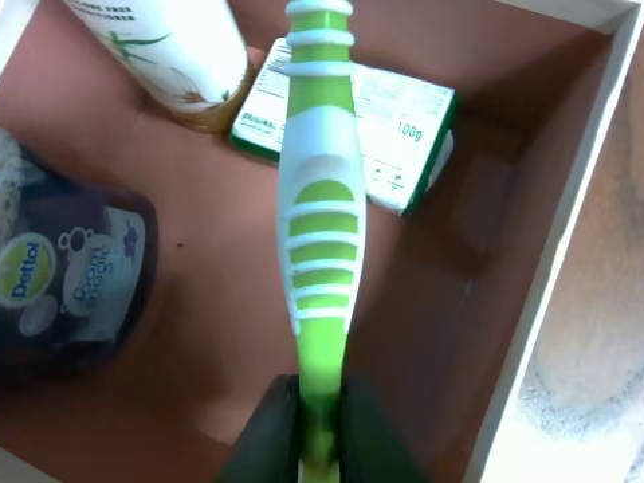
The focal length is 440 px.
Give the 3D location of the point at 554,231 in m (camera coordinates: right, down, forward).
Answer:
(0.062, -0.003, 0.118)

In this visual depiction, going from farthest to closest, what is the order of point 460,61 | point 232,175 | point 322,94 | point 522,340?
1. point 232,175
2. point 460,61
3. point 522,340
4. point 322,94

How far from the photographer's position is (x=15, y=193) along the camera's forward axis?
0.12 m

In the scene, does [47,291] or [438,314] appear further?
[438,314]

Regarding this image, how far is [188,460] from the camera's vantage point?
0.17m

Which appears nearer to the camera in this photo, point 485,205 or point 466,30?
point 466,30

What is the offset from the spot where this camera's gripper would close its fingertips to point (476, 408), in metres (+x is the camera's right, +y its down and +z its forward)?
(0.048, 0.014, 0.032)

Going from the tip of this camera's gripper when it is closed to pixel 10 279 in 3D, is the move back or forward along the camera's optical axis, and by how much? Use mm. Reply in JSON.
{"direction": "forward", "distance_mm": 31}

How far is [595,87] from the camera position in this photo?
13.0cm

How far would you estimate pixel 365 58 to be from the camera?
193 millimetres

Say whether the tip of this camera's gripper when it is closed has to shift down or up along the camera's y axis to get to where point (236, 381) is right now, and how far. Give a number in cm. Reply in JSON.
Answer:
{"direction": "down", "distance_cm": 3.1}

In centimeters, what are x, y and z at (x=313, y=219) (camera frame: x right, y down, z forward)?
(-0.2, -0.4, 7.8)

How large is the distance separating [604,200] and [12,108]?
0.25 metres

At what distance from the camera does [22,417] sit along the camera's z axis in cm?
14.8

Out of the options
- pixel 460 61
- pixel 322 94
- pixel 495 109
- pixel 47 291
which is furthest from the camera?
pixel 495 109

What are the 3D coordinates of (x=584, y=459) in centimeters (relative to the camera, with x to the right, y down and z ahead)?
(11.0, 9.1, 18.3)

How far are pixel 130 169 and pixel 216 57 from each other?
8.9cm

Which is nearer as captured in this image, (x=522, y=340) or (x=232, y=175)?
(x=522, y=340)

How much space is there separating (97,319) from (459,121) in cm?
18.5

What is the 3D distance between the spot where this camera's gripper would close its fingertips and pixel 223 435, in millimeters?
124

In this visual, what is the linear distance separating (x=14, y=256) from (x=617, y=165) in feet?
0.80

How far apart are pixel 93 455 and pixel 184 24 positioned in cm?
14.8

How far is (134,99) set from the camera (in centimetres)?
22.0

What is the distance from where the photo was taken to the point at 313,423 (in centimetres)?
8.3

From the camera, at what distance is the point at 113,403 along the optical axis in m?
0.20

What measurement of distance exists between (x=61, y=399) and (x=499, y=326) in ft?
0.56

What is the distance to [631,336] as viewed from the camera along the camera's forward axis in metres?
0.19
